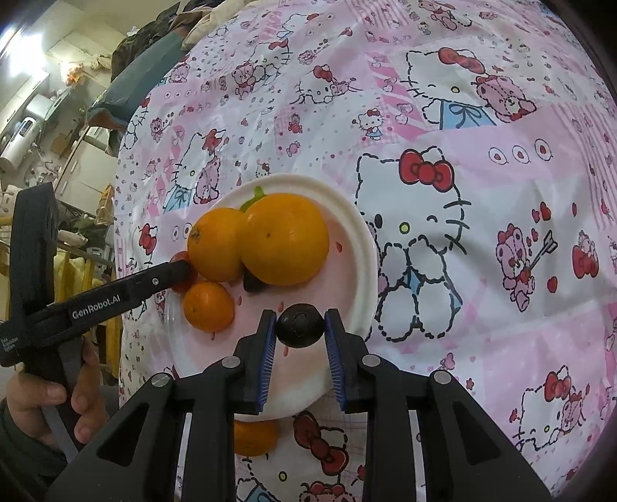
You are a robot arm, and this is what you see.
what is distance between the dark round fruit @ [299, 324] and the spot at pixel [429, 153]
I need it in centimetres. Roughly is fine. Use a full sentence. The direct distance between the dark round fruit @ [299, 324] and the spot at pixel [429, 153] works out to 15 centimeters.
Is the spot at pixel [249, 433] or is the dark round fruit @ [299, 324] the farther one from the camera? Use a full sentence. In this photo, of the spot at pixel [249, 433] and the dark round fruit @ [299, 324], the more distant one is the spot at pixel [249, 433].
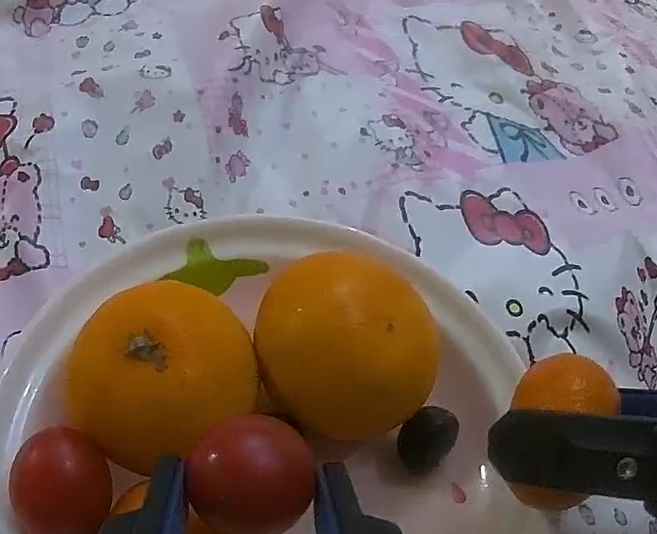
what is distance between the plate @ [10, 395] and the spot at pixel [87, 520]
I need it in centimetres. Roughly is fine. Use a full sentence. The direct distance between the plate @ [10, 395] and the spot at pixel [87, 520] works out to 5 centimeters.
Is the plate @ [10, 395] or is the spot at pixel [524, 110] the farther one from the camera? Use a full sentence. In this photo, of the plate @ [10, 395] and the spot at pixel [524, 110], the more distant one is the spot at pixel [524, 110].
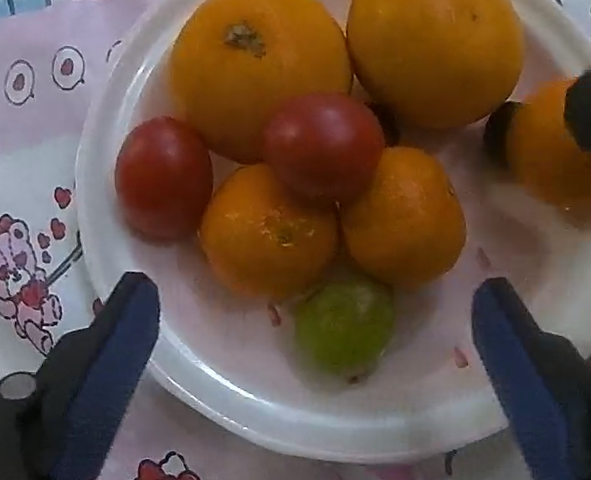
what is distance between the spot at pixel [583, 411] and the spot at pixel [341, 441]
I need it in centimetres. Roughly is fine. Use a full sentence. The direct distance between the spot at pixel [583, 411] and the spot at pixel [341, 441] works out to 8 centimeters.
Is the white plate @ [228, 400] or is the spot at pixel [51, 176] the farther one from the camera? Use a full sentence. In this photo, of the white plate @ [228, 400] and the spot at pixel [51, 176], the more distant one is the spot at pixel [51, 176].
